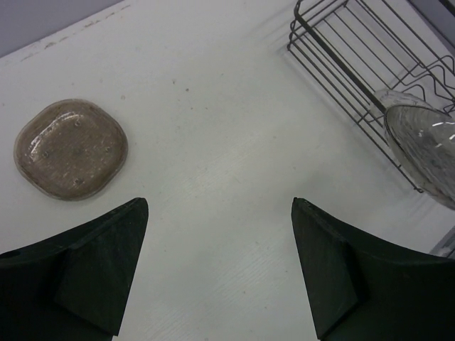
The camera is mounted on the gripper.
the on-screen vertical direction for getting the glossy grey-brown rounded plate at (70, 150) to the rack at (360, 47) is up
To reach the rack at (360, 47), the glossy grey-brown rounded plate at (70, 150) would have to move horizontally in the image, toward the right.
